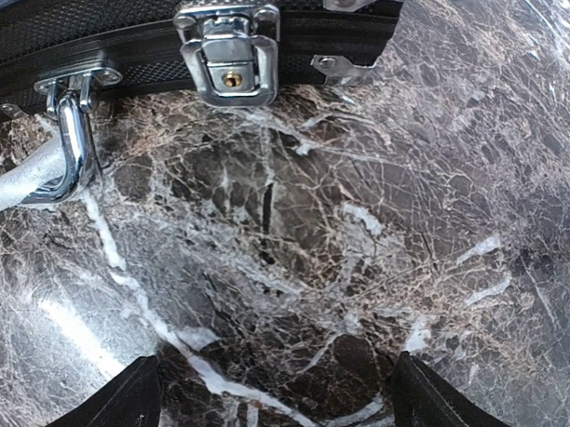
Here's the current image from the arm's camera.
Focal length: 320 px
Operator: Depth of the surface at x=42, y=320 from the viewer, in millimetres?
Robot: About 96 mm.
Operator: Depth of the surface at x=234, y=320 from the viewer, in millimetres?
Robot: About 99 mm.
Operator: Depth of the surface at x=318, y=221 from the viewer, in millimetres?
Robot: About 104 mm.
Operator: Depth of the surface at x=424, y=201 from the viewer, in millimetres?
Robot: About 106 mm.
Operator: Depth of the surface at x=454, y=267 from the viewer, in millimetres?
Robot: About 103 mm.
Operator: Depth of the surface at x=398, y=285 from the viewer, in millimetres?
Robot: About 102 mm.
